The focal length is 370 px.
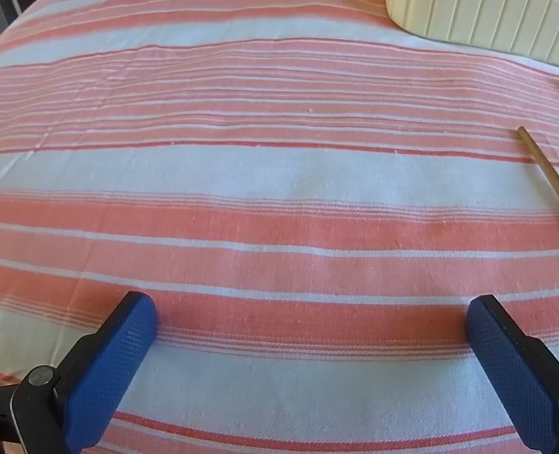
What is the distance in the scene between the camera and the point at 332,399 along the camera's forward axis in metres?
0.095

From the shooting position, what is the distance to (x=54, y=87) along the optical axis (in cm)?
17.8

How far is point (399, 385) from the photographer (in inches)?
3.76

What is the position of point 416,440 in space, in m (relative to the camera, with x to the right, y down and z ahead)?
(0.037, 0.062, 0.086)

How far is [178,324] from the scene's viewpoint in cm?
10.9

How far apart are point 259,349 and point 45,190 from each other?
0.116 m

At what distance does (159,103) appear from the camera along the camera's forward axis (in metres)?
0.161

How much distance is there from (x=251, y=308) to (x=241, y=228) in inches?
1.14

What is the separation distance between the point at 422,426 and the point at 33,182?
0.593 ft

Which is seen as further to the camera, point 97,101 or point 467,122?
point 97,101

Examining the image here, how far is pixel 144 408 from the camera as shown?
0.095m

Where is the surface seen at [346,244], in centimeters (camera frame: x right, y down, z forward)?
(2.2, 0.6, 12.0)

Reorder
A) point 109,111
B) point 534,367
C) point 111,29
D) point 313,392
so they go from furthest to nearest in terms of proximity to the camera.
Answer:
point 111,29, point 109,111, point 313,392, point 534,367

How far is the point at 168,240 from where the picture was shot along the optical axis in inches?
4.90

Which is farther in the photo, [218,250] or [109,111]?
[109,111]

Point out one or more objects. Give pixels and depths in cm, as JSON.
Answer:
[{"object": "striped cloth", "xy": [225, 133], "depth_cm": 14.8}]

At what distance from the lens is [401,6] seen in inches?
7.10

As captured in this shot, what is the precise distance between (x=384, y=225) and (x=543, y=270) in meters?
0.064
